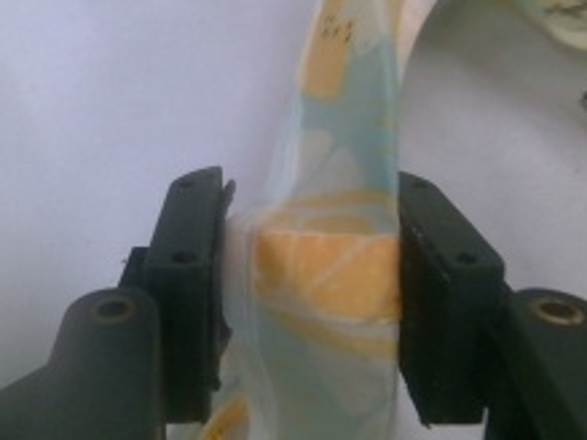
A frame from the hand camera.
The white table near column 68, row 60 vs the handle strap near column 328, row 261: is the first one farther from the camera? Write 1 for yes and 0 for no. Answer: 1
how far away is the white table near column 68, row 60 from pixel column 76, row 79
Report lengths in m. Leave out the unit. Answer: 0.009
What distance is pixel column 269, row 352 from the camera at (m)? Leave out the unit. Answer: 0.085
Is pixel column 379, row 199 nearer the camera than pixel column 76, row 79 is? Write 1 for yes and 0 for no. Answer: 1
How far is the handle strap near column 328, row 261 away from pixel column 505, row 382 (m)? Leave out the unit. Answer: 0.026
